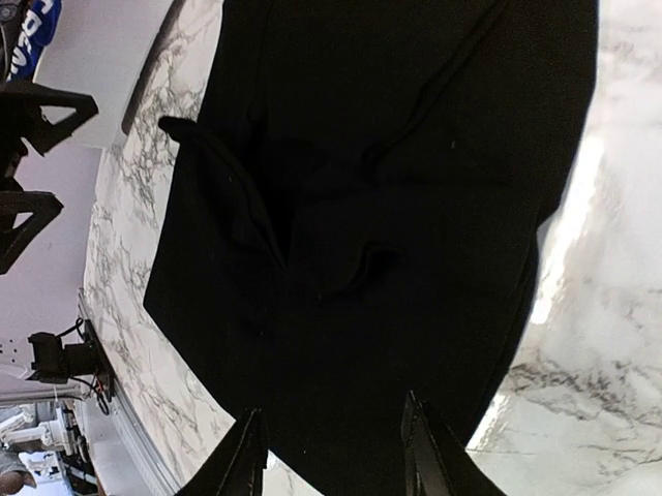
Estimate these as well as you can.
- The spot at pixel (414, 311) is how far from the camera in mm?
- 155 millimeters from the camera.
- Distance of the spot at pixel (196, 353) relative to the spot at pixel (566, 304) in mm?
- roughly 264 millimeters
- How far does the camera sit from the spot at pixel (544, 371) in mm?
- About 122 millimeters.
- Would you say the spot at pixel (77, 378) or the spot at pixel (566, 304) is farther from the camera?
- The spot at pixel (77, 378) is further away.
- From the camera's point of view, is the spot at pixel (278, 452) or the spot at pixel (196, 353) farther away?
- The spot at pixel (196, 353), I'd say.
